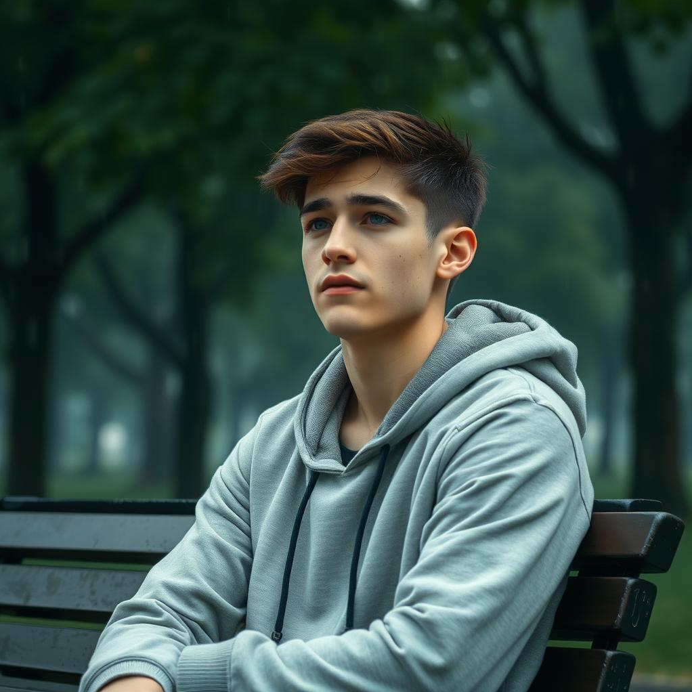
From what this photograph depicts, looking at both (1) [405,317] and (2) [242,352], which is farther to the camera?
(2) [242,352]

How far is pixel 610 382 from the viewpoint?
130 ft

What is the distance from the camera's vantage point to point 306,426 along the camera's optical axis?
3.13 meters

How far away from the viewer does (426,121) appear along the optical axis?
308cm

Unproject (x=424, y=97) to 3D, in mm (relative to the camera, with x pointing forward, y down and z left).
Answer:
(13219, -2616, -829)

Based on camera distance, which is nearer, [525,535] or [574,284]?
[525,535]

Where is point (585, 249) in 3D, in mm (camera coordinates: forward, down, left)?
(30781, -2362, -5861)

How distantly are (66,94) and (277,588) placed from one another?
10313mm

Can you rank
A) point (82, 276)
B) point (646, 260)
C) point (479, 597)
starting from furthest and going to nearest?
point (82, 276) > point (646, 260) > point (479, 597)

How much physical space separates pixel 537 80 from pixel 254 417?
4255cm

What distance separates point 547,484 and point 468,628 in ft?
1.11

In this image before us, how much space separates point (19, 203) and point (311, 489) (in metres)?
20.0

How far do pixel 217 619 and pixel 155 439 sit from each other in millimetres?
30185

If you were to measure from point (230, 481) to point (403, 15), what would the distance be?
9.96 m

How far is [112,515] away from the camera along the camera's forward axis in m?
3.79

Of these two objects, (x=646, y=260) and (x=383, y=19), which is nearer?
(x=383, y=19)

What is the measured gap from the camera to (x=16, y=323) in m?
14.8

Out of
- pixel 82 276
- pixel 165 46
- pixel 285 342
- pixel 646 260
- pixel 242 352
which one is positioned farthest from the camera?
pixel 242 352

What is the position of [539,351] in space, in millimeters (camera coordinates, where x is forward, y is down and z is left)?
(2809, 11, -433)

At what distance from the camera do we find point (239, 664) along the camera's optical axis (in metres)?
2.55

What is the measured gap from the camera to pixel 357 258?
289 centimetres

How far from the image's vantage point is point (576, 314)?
30.7 meters

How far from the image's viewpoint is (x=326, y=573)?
288cm
